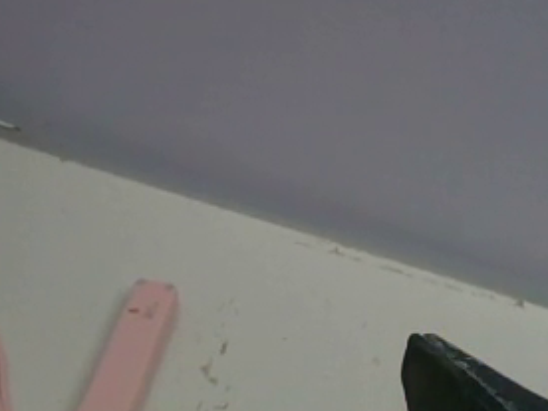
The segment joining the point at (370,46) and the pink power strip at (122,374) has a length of 41.1 centimeters.
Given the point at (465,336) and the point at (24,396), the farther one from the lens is the point at (465,336).
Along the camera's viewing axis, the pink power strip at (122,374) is 64.4 centimeters out.
